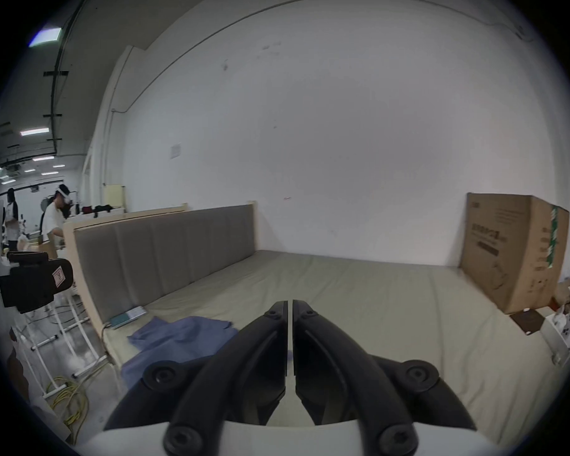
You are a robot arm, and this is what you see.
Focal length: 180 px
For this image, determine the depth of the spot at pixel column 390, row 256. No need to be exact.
I'd say 40 inches.
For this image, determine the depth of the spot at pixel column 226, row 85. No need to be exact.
I'd say 51 inches.
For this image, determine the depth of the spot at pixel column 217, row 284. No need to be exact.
I'd say 31 inches.
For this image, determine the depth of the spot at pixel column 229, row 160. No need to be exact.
I'd say 55 inches.
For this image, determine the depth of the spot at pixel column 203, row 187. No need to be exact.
I'd say 62 inches.
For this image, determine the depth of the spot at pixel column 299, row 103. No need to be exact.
I'd say 43 inches.
